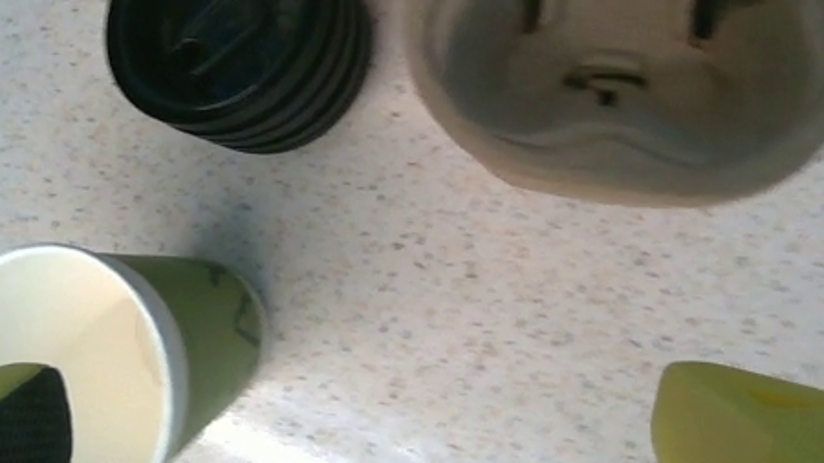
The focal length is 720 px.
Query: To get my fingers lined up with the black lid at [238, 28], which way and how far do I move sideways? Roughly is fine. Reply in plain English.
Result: It comes to 0.04m left.
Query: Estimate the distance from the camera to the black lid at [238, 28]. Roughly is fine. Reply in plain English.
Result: The camera is 0.27m from the black lid at [238, 28].
